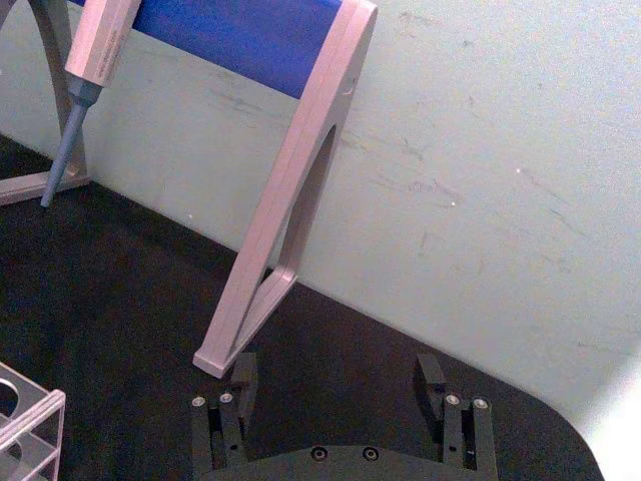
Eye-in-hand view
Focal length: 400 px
Which has the lower depth value, the surface at <304, 103> or the surface at <146, 269>? Reply in plain English. The surface at <304, 103> is nearer the lens.
Could you figure out which of the surface at <624, 391> and the surface at <93, 397> is farther away? Reply in plain English. That's the surface at <624, 391>.
Estimate the distance from the camera to the surface at <626, 211>. No need to be exact. Reply in plain English. Around 349 mm.
the surface at <633, 336> further from lens than the surface at <243, 26> Yes.
